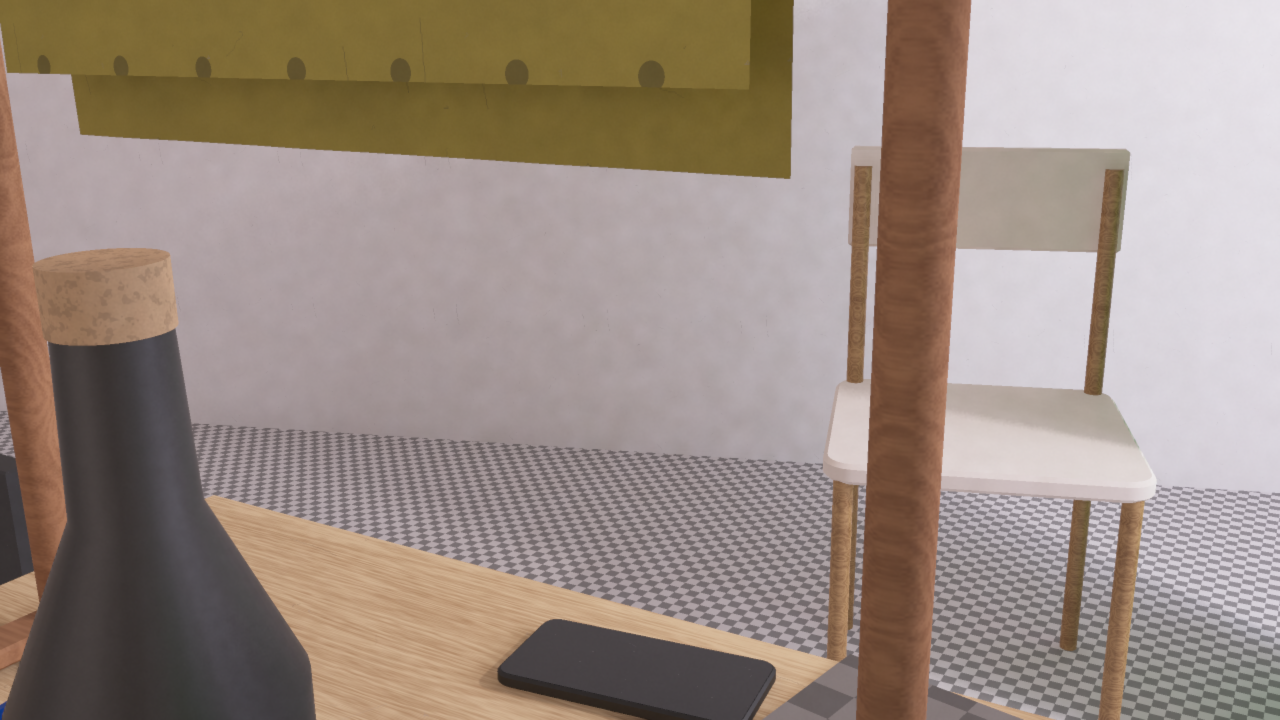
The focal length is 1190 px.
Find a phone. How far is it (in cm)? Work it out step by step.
Pixel: (637, 674)
Opposite edges: (515, 651), (762, 701)
Apparent size = √((762 − 515)² + (701 − 651)²) = 252 px
Actual size ≈ 14.5 cm
Distance = focal length × actual size ÷ apparent size = 1190 × 14.5 ÷ 252 = 68.5 cm
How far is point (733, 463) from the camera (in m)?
2.917
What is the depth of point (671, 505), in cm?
267.1
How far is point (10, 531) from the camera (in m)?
1.880
